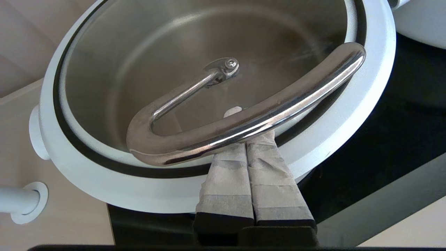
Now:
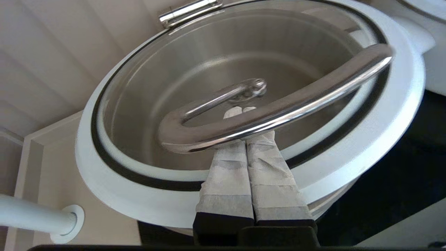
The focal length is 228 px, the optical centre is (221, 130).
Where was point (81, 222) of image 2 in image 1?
[45, 199]
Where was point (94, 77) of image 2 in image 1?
[50, 40]
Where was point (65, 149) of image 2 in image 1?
[25, 123]
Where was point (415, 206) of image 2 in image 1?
[402, 168]
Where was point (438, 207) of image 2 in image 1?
[426, 167]
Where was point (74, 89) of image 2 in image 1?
[27, 54]
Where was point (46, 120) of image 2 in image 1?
out of view
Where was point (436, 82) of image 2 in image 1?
[432, 32]
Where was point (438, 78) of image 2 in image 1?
[435, 27]
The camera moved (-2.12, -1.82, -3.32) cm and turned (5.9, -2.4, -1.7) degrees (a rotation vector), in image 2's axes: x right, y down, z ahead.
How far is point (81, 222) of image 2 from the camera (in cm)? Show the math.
Same point in image 1: (45, 199)
Lens distortion: small
With the camera's turn undone = (45, 199) rotated by (-5.9, 2.4, 1.7) degrees = (52, 218)
Parallax in x = 52 - 81 = -29 px
Pixels from centre = 52 - 221 = -169 px
Depth = (focal length × move right - pixels from centre × move ahead) / parallax = (228 × (-2.12) - (-169) × (-3.32)) / (-29) = (-483.36 - 561.08) / (-29) = -1044.44 / (-29) = 36.0 cm
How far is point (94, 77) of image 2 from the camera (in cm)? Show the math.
Same point in image 1: (50, 40)
Lens distortion: small
With the camera's turn undone = (50, 40) rotated by (-5.9, 2.4, 1.7) degrees = (72, 64)
Parallax in x = 72 - 94 = -22 px
Pixels from centre = 72 - 221 = -149 px
Depth = (focal length × move right - pixels from centre × move ahead) / parallax = (228 × (-2.12) - (-149) × (-3.32)) / (-22) = (-483.36 - 494.68) / (-22) = -978.04 / (-22) = 44.5 cm
